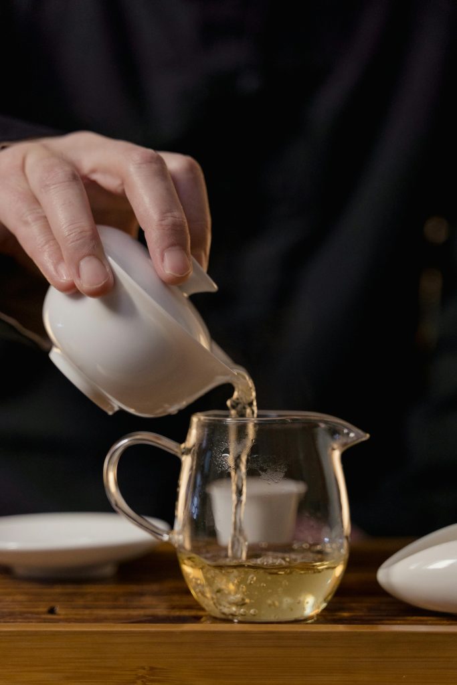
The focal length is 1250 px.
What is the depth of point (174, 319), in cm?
49.7
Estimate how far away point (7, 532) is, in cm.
64.2
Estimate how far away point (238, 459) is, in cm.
49.8
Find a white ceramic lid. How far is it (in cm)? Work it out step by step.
Pixel: (154, 285)
Endpoints: (98, 227), (209, 337)
Apparent span = √((209 - 98)² + (337 - 227)²) = 156 px
Real span ≈ 6.5 cm
Depth = focal length × real span / apparent span = 1250 × 6.5 / 156 = 52.1 cm
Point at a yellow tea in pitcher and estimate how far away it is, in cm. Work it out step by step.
Pixel: (264, 585)
Endpoints: (189, 586), (338, 582)
Apparent span = √((338 - 189)² + (586 - 582)²) = 149 px
Real span ≈ 5.9 cm
Depth = focal length × real span / apparent span = 1250 × 5.9 / 149 = 49.5 cm
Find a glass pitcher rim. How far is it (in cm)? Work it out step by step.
Pixel: (276, 417)
Endpoints: (193, 415), (367, 433)
Apparent span = √((367 - 193)² + (433 - 415)²) = 175 px
Real span ≈ 7.2 cm
Depth = focal length × real span / apparent span = 1250 × 7.2 / 175 = 51.4 cm
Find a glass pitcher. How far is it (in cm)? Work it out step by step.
Pixel: (256, 510)
Endpoints: (193, 416), (320, 611)
Apparent span = √((320 - 193)² + (611 - 416)²) = 233 px
Real span ≈ 9.3 cm
Depth = focal length × real span / apparent span = 1250 × 9.3 / 233 = 49.9 cm
